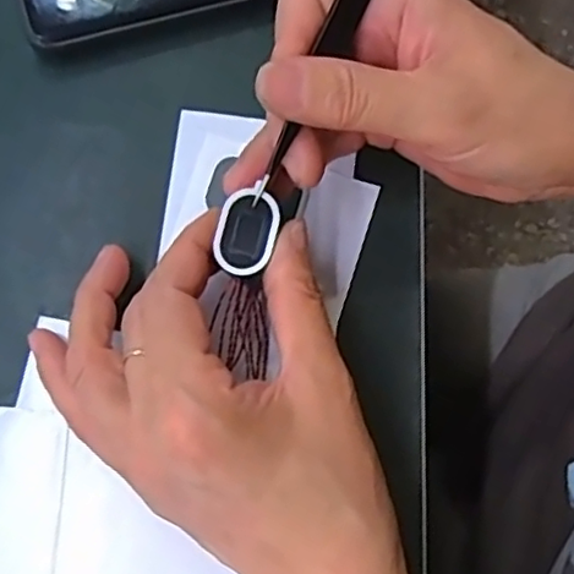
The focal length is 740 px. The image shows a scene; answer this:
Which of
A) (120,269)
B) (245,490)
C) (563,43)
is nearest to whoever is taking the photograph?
(245,490)

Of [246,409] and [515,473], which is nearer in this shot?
[246,409]

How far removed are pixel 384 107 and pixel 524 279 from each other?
0.277 metres

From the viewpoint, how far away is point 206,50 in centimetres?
30.2

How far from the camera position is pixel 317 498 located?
8.71 inches

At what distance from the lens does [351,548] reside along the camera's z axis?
22.3 centimetres

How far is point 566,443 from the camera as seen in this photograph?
353 millimetres

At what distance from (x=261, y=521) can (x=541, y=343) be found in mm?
262

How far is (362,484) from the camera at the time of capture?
0.231m

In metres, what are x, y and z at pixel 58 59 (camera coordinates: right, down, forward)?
(-0.092, -0.092, 0.294)

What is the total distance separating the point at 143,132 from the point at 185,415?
134 mm

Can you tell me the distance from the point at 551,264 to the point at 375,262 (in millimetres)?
219

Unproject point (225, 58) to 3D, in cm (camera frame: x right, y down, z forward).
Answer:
(-2.5, -9.4, 30.2)

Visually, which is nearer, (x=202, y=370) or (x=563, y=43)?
(x=202, y=370)

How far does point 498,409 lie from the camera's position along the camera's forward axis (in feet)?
1.418

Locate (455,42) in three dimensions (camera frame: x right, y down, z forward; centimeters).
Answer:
(5.5, -8.0, 24.0)

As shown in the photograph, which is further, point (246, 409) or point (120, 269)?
point (120, 269)

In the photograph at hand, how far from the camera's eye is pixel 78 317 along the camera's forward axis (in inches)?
10.20

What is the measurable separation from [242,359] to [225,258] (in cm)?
3.8

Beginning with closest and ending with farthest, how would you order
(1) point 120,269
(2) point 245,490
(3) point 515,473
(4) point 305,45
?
(2) point 245,490
(4) point 305,45
(1) point 120,269
(3) point 515,473

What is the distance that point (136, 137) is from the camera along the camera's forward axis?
299 mm

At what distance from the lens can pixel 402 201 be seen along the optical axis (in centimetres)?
30.0

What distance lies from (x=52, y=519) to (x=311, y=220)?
0.495ft
